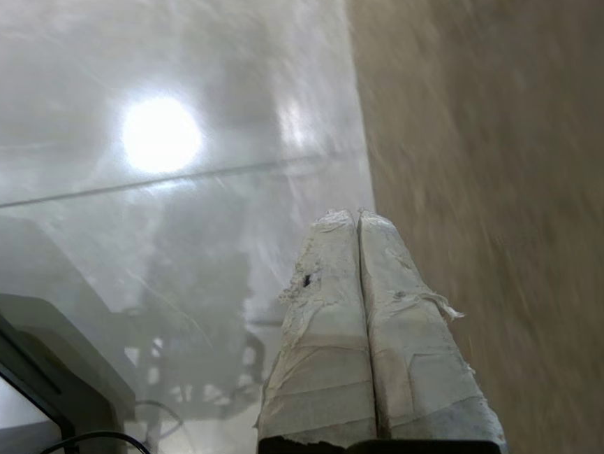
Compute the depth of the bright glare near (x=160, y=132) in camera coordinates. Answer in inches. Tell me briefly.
The z-distance from the camera to the bright glare near (x=160, y=132) is 24 in.
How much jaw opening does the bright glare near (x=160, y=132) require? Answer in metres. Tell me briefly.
For the bright glare near (x=160, y=132), the width is 0.10 m.
